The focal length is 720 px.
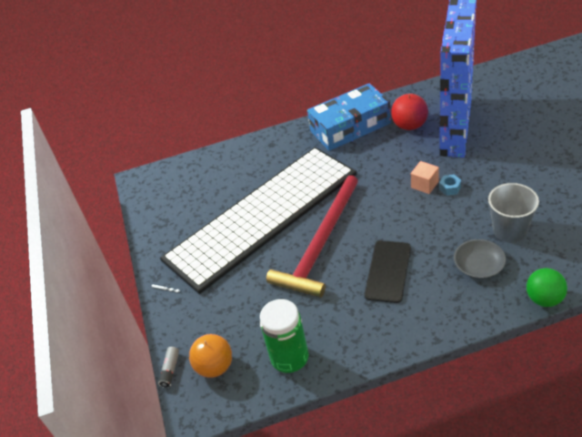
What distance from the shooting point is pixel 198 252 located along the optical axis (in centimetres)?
142.5

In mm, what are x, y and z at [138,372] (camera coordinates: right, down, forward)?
(-380, 385, 1795)

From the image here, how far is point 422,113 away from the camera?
1576mm

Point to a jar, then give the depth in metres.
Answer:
[284,336], 1.143 metres

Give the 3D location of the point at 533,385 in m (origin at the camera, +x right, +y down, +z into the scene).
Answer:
(0.709, 0.488, 2.084)

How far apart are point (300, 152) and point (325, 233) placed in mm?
285

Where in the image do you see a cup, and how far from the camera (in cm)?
(512, 205), 137.1 cm

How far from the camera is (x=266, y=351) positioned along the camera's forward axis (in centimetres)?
125.8

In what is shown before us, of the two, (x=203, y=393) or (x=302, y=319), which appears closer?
(x=203, y=393)

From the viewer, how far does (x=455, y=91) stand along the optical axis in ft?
4.656

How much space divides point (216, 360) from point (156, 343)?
0.534ft

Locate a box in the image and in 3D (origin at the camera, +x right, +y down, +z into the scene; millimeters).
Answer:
[456,76], at (324, -276, 1394)

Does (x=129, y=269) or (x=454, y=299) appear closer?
(x=454, y=299)

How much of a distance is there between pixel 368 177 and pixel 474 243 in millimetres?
291

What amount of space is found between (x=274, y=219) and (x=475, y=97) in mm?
586

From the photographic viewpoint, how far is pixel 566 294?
3.990ft

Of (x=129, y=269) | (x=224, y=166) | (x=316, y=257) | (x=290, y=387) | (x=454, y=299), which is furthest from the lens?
(x=129, y=269)

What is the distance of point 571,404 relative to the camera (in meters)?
2.026

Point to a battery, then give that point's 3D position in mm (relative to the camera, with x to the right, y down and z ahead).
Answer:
[168, 367], at (-211, 257, 1240)

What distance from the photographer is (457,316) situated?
1.253 metres

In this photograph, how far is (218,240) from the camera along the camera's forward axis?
1.440 m
